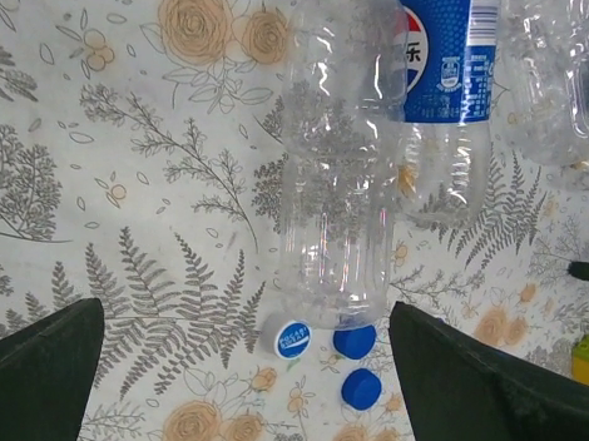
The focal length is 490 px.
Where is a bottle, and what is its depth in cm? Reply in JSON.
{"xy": [451, 4], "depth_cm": 25.3}
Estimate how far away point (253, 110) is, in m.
0.274
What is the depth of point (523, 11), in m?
0.351
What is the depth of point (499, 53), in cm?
35.3
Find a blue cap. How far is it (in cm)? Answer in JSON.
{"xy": [362, 387], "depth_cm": 36.5}
